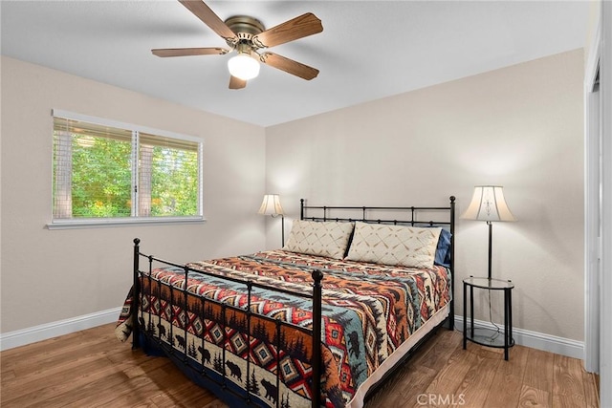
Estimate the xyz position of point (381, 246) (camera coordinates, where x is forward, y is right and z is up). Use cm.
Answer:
(301, 74, -42)

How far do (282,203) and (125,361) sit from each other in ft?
9.36

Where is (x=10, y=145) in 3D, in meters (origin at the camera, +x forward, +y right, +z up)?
(2.70, -2.60, 0.51)

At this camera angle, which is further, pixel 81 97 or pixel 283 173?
pixel 283 173

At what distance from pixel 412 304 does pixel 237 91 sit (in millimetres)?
2822

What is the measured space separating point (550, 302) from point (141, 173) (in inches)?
170

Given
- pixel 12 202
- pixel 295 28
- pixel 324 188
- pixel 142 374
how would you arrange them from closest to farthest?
pixel 295 28, pixel 142 374, pixel 12 202, pixel 324 188

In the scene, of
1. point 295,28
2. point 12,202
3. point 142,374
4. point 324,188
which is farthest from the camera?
point 324,188

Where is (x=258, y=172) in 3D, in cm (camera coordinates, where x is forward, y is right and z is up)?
(493, -76, 51)

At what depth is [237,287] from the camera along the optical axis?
2041mm

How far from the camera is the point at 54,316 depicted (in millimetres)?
2924

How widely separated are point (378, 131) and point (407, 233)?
139 centimetres

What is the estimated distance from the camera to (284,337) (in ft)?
4.99

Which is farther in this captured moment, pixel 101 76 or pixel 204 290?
pixel 101 76

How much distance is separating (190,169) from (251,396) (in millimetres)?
3113

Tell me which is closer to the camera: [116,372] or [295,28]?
[295,28]

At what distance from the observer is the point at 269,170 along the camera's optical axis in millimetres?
4957

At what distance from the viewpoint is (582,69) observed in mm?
2523

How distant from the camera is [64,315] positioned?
2984 millimetres

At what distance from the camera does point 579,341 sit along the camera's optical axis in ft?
8.18

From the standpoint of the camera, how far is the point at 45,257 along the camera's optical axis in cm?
288

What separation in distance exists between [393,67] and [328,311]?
2.33m

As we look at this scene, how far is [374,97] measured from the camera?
3662 millimetres
